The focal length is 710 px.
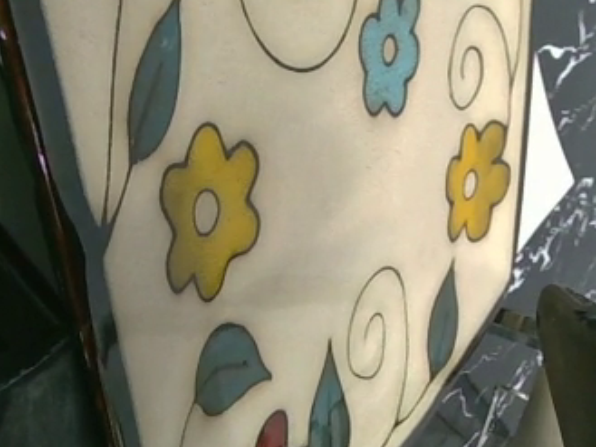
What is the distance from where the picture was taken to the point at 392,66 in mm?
179

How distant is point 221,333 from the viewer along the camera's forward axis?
143 mm

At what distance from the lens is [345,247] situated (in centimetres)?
17.6

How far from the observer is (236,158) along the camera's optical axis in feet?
0.45

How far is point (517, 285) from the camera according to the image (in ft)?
1.38

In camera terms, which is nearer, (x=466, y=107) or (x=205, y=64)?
(x=205, y=64)

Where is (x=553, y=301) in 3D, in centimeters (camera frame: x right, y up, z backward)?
(5.1, -1.6, -13.8)

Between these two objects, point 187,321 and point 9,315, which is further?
point 9,315

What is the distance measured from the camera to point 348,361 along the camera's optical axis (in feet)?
0.61

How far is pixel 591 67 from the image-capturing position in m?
0.44

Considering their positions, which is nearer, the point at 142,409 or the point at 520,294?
the point at 142,409

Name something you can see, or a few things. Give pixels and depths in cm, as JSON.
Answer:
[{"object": "plate", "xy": [307, 136], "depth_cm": 15.5}]

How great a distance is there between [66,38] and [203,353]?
0.07 metres

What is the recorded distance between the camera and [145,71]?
0.12m

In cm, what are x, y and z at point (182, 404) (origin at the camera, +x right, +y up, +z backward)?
(-2.2, -3.4, -13.6)

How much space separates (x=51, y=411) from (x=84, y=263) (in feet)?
0.08

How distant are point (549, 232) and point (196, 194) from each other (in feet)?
1.20

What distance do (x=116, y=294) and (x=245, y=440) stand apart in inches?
2.12
